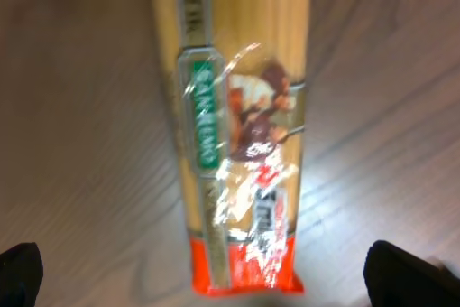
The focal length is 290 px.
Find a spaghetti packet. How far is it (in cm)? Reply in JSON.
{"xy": [233, 41], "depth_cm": 15.6}
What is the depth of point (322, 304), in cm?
28.2
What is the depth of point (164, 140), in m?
0.213
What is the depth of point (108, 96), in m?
0.200
